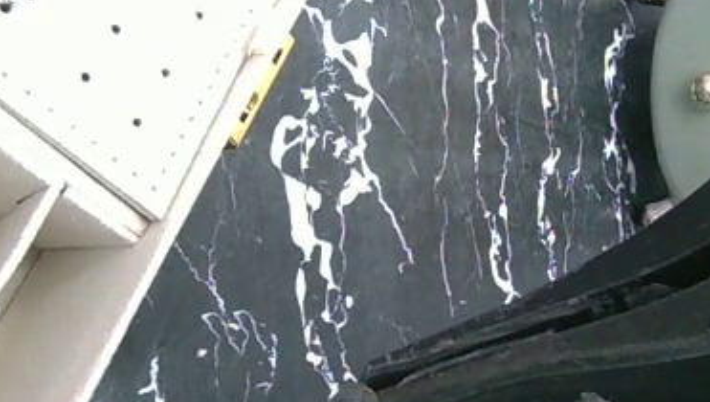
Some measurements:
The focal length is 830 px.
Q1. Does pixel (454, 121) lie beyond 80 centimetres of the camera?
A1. No.

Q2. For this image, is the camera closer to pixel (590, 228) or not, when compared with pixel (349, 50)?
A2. No.

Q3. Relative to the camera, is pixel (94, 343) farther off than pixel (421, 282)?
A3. No.

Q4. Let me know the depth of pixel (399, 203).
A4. 35.6 centimetres.

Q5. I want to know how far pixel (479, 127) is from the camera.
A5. 40.3 centimetres.

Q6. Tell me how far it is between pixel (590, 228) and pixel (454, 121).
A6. 15.4 centimetres.

